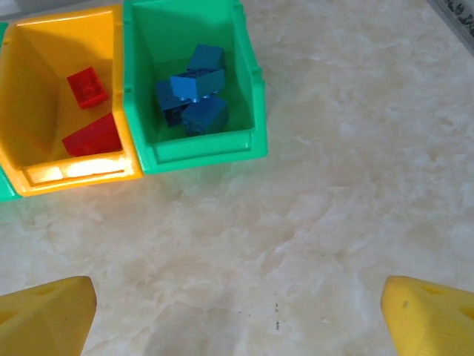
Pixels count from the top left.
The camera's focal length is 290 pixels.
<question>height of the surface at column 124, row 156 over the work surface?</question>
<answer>4.7 centimeters</answer>
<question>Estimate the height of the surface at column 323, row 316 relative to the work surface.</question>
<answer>0.0 centimeters</answer>
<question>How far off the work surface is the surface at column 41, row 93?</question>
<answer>3.5 centimeters</answer>
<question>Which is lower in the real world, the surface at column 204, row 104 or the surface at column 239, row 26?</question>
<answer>The surface at column 204, row 104</answer>
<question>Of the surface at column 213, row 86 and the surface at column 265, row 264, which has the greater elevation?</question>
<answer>The surface at column 213, row 86</answer>
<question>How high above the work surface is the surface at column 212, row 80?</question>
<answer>5.3 centimeters</answer>
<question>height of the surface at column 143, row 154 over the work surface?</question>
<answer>4.8 centimeters</answer>
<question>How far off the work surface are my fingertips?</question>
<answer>17.9 centimeters</answer>
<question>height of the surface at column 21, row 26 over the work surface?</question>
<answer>7.9 centimeters</answer>
